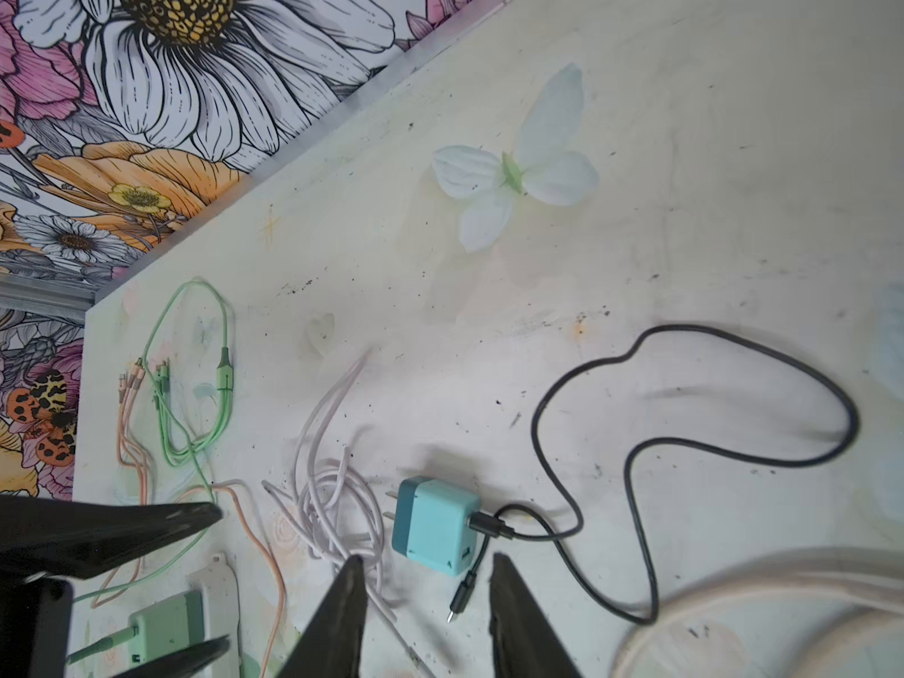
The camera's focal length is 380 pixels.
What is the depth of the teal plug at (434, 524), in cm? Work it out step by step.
True size ≈ 4.9 cm
Endpoints: (395, 513), (476, 536)
Size in pixels = √((476 − 395)² + (536 − 513)²) = 84 px
Distance from the camera = focal length × true size / size in pixels = 380 × 4.9 / 84 = 22.2 cm
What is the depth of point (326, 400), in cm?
31.1
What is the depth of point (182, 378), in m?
0.448
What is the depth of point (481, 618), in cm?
22.3
